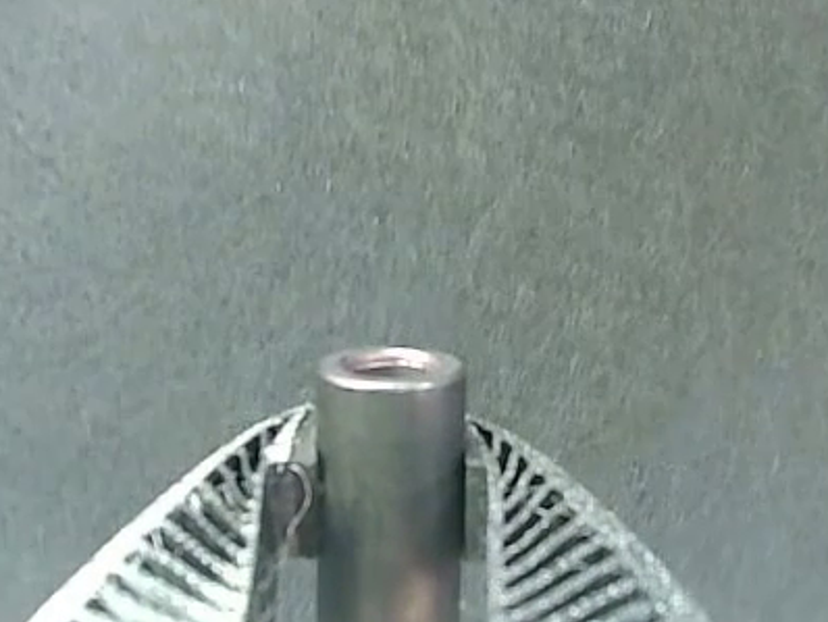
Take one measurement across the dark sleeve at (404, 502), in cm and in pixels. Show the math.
True size ~ 1.8 cm
Opposite edges: (322, 500), (465, 505)
Apparent size = sqrt((465 - 322)**2 + (505 - 500)**2) = 143 px
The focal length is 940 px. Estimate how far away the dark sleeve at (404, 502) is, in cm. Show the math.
Depth = focal length * true size / apparent size = 940 * 1.8 / 143 = 11.8 cm
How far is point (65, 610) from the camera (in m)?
0.091
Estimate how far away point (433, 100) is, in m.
0.245
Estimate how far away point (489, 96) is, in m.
0.249
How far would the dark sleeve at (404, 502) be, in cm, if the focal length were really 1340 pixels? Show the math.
Depth = focal length * true size / apparent size = 1340 * 1.8 / 143 = 16.9 cm
